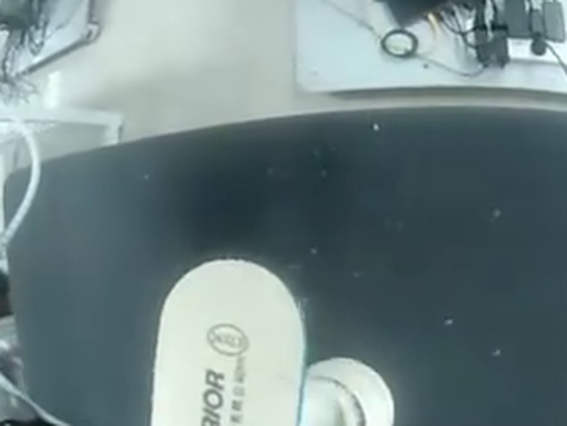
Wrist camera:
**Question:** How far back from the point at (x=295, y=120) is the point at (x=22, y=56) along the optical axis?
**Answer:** The difference in camera distance, the point at (x=22, y=56) minus the point at (x=295, y=120), is 146.4 cm.

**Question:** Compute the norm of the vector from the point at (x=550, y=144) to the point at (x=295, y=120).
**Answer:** Between the point at (x=550, y=144) and the point at (x=295, y=120), the distance is 18.1 cm.

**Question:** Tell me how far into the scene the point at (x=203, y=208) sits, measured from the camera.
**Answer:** The camera depth at the point at (x=203, y=208) is 35.9 cm.

